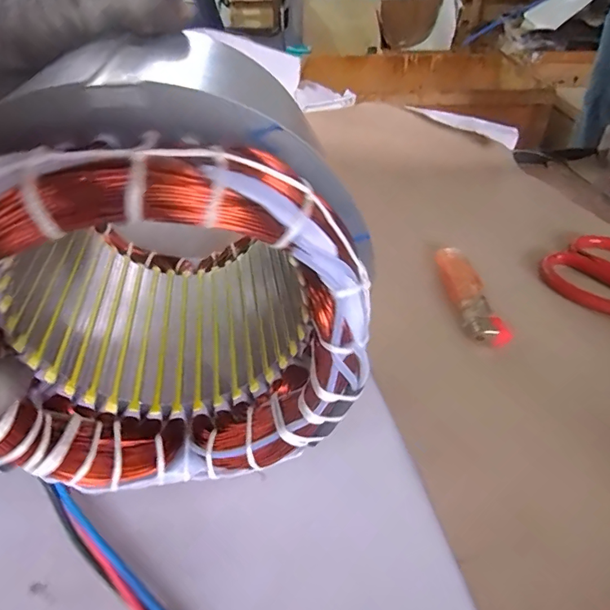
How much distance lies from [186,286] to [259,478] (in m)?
0.123

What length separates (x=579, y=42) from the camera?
1596 millimetres

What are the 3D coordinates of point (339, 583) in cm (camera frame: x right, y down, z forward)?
(1.3, 10.7, 17.1)

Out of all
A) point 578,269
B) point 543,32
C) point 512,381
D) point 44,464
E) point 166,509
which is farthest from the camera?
point 543,32

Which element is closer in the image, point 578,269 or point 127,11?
point 127,11

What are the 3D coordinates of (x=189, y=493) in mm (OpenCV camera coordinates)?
(-50, 81, 192)

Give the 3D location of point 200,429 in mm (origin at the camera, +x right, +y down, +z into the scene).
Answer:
(-45, 54, 192)

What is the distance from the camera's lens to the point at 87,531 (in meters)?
0.168

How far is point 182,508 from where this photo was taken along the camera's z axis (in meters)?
0.187

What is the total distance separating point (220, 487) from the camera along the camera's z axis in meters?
0.196

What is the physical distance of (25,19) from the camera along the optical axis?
0.193 m

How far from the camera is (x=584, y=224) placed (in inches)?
14.46

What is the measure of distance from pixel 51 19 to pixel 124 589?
230 mm

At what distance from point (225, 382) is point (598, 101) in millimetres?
961

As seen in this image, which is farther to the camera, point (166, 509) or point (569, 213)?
point (569, 213)

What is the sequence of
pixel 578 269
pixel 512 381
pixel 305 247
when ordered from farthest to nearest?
pixel 578 269 > pixel 512 381 > pixel 305 247

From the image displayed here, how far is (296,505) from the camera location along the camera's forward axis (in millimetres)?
192

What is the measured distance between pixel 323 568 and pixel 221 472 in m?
0.055

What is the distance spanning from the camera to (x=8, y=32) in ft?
0.647

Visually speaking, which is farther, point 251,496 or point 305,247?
point 251,496

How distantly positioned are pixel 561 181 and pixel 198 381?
40.0 cm

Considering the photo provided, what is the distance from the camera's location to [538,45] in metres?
1.685

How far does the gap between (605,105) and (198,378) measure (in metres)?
0.958
